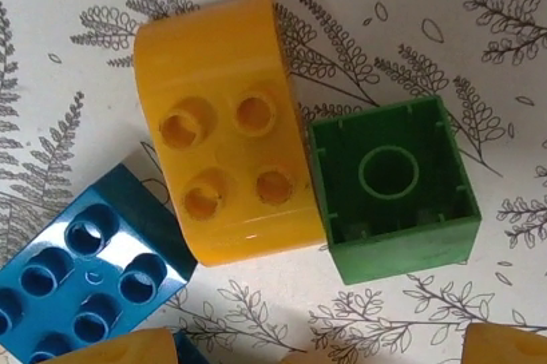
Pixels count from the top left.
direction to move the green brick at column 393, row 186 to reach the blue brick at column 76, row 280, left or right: left
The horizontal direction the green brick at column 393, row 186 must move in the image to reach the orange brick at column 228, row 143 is left.
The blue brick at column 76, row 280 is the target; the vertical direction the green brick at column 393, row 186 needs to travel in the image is down.
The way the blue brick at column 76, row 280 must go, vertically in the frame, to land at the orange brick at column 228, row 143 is up.
